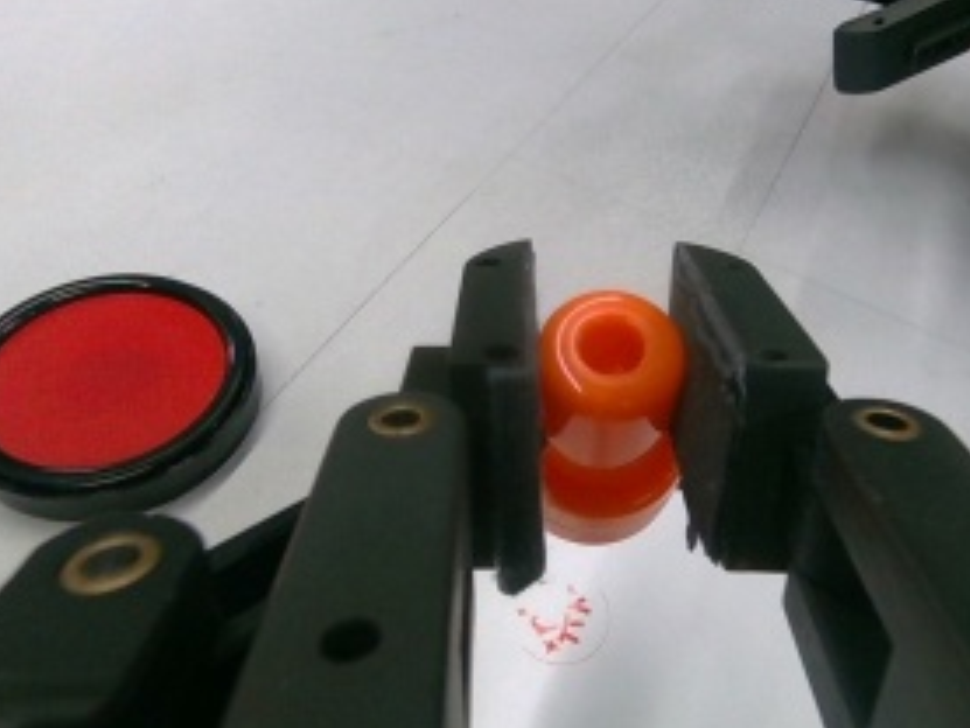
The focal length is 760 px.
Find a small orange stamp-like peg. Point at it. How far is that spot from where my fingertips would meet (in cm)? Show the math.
Where the fingertips would meet: pixel (583, 348), depth ≈ 10.8 cm
Small orange stamp-like peg: pixel (607, 337), depth ≈ 10.4 cm
Ahead = object depth − fingertip depth = 10.4 − 10.8 = -0.4 cm
Right of the fingertips ≈ 0.3 cm
Down from the fingertips ≈ -0.1 cm
Distance = √(ahead² + right² + down²) = √((-0.4)² + 0.3² + (-0.1)²) = 0.5 cm
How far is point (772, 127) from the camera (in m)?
0.32
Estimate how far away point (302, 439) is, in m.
0.19
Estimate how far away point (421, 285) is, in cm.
23.5
